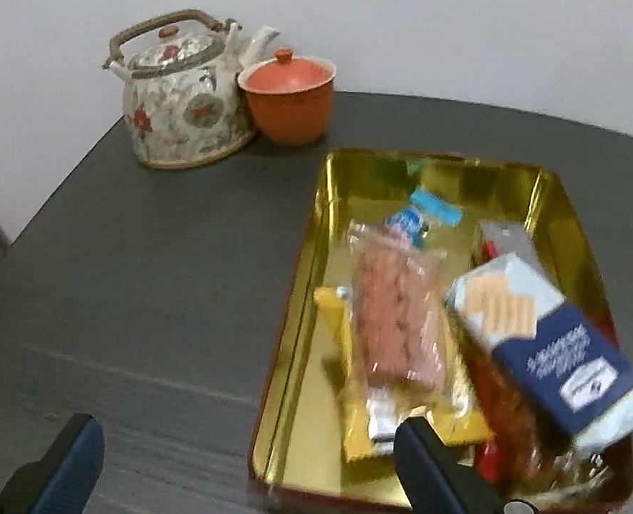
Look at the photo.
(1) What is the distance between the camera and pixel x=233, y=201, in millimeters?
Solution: Roughly 361 mm.
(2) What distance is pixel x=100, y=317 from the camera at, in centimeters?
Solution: Roughly 28.1 cm.
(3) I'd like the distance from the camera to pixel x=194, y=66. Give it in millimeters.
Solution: Roughly 357 mm.
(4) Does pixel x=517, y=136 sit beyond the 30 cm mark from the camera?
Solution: Yep.
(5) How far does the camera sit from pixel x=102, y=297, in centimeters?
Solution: Roughly 29.4 cm.
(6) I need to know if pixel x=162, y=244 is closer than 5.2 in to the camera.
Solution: Nope.
